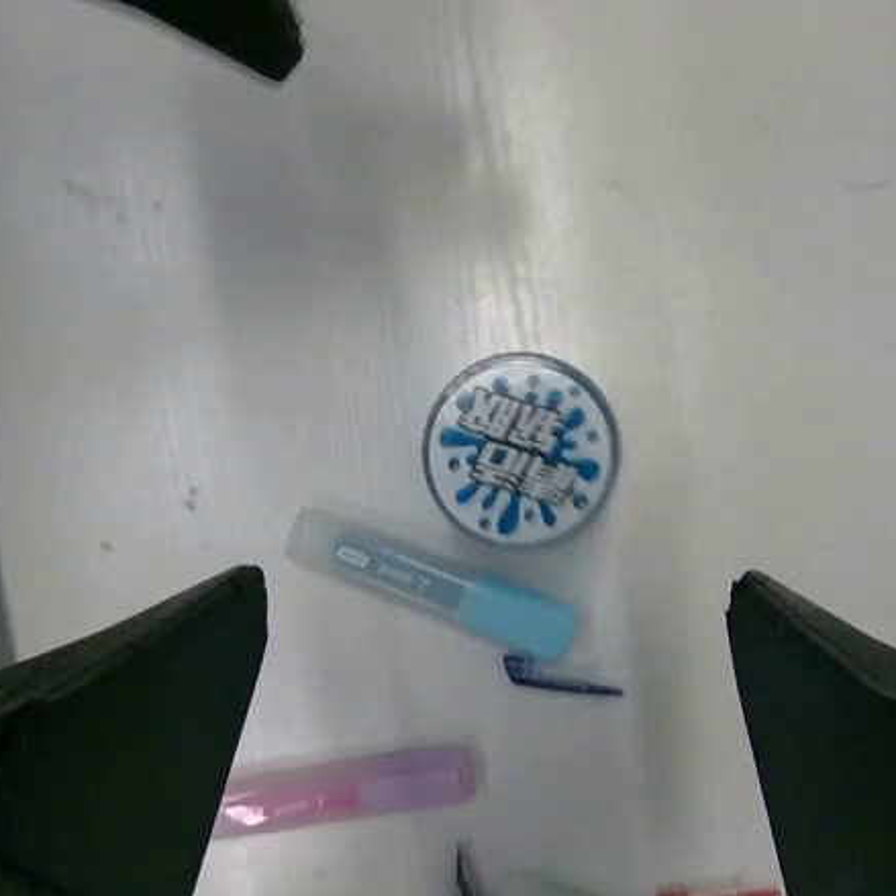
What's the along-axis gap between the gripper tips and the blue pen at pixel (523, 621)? Roughly 8.0 centimetres ahead of the tips.
